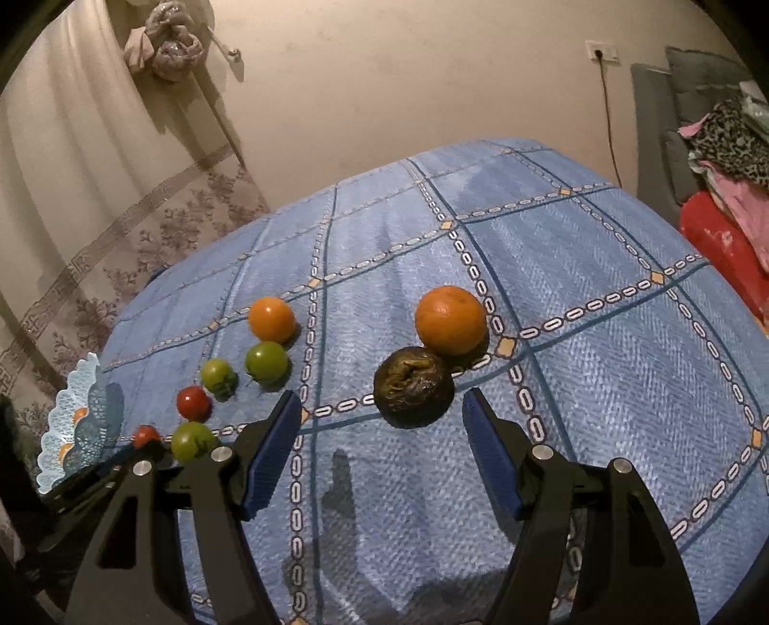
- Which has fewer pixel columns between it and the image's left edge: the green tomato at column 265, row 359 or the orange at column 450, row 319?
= the green tomato
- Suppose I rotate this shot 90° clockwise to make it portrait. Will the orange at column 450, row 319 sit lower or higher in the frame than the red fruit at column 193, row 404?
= lower
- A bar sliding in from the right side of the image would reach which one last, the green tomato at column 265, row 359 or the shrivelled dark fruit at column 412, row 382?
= the green tomato
